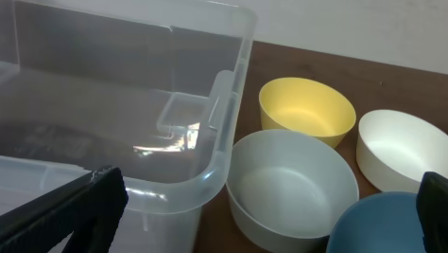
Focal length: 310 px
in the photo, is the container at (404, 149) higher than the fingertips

yes

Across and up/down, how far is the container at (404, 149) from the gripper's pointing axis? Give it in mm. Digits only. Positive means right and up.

+173, -165

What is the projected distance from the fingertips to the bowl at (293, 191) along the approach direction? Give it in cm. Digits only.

15.9

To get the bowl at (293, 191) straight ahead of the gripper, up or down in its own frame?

down

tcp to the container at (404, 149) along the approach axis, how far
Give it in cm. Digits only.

24.5

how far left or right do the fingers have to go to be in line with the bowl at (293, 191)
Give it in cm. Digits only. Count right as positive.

+2.6

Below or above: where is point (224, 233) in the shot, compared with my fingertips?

below

